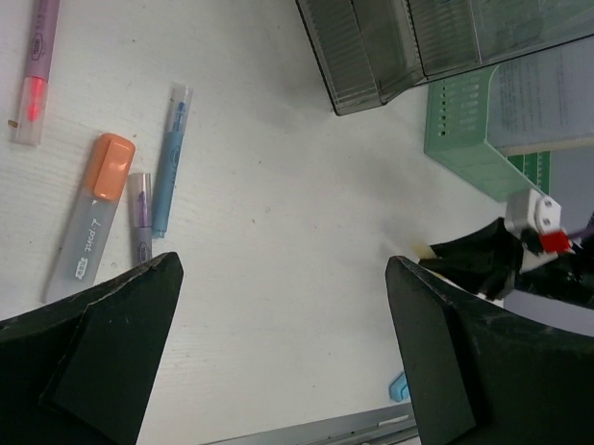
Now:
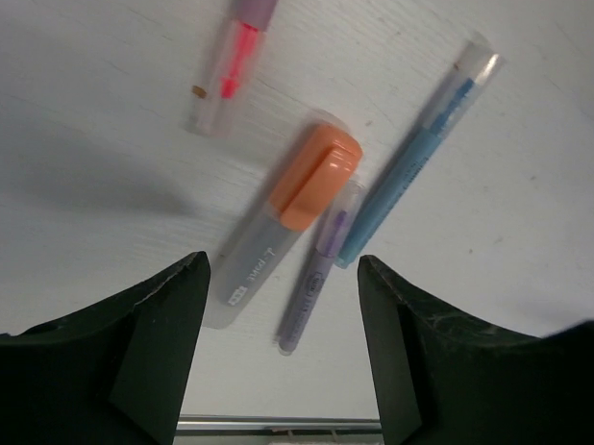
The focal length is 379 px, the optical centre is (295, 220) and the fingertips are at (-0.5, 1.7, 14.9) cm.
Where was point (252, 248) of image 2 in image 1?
[82, 227]
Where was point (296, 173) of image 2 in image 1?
[96, 163]
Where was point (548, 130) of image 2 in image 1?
[248, 131]
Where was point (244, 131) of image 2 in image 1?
[52, 147]
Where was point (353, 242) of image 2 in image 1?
[159, 215]
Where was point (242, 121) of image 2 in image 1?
[49, 141]
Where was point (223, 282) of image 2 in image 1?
[67, 260]
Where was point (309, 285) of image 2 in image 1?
[141, 255]
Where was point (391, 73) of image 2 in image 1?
[135, 106]
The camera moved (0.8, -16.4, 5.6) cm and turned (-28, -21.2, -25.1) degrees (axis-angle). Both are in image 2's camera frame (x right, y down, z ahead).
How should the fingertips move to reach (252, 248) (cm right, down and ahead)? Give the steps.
Same point in image 1: (82, 227)
Lens distortion: small
Without the rotation = (82, 227) rotated by (28, 21.2, 25.1) degrees = (279, -26)
Shift in y = -26 - 248 = -274 px
Pixels from centre = -26 - 220 = -246 px
Depth = (focal length · move down - pixels from centre · move ahead) / shift = (379 · (-16.4) - (-246) · 5.6) / (-274) = (-6215.6 - (-1377.6)) / (-274) = -4838 / (-274) = 17.7 cm
Right of the camera = (x - centre x) · depth / focal length = (252 - 295) · 17.7 / 379 = -2.0 cm
Down from the camera = (y - centre y) · depth / focal length = (248 - 220) · 17.7 / 379 = 1.3 cm
From the fingertips = (right, down, depth) - fingertips = (-2.0, 1.3, 17.7) - (-0.5, 1.7, 14.9) = (-1.5, -0.4, 2.8) cm
Is that point where the fingertips would close? no
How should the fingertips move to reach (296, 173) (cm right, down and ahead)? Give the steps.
Same point in image 1: (96, 163)
Lens distortion: small
Without the rotation = (96, 163) rotated by (28, 21.2, 25.1) degrees = (313, -104)
Shift in y = -104 - 173 = -277 px
Pixels from centre = -104 - 220 = -324 px
Depth = (focal length · move down - pixels from centre · move ahead) / shift = (379 · (-16.4) - (-324) · 5.6) / (-277) = (-6215.6 - (-1814.4)) / (-277) = -4401.2 / (-277) = 15.9 cm
Right of the camera = (x - centre x) · depth / focal length = (296 - 295) · 15.9 / 379 = 0.0 cm
Down from the camera = (y - centre y) · depth / focal length = (173 - 220) · 15.9 / 379 = -2.0 cm
From the fingertips = (right, down, depth) - fingertips = (0.0, -2.0, 15.9) - (-0.5, 1.7, 14.9) = (0.5, -3.7, 1.0) cm
Is that point where the fingertips would close? no
